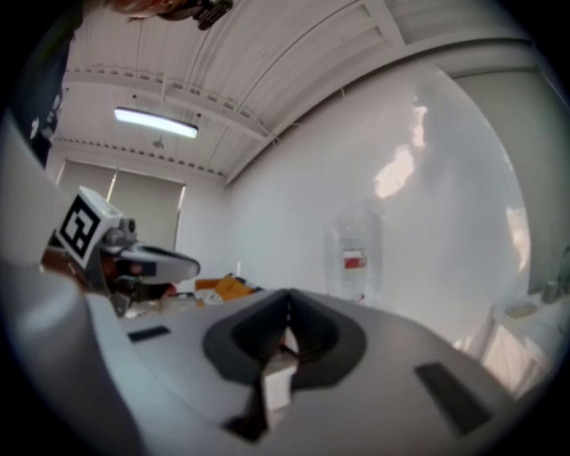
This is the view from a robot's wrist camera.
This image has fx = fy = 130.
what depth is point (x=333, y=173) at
Looks like 105.0 centimetres.
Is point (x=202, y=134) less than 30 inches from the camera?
Nope.
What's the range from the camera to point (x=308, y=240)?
About 114.9 centimetres from the camera.
